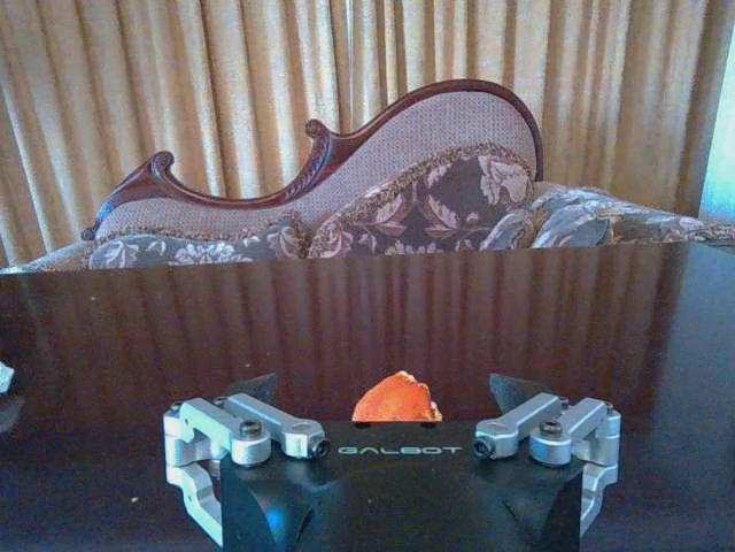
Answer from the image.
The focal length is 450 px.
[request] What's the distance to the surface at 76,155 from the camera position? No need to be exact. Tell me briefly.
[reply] The depth of the surface at 76,155 is 210 centimetres.
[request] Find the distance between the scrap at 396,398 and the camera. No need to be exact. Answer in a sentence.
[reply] The distance between the camera and the scrap at 396,398 comes out to 21 centimetres.
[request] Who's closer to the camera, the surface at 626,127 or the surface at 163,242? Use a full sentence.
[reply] Between the surface at 626,127 and the surface at 163,242, the one closer to the camera is the surface at 163,242.
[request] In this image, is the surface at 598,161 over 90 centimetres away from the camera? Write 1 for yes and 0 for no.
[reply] 1
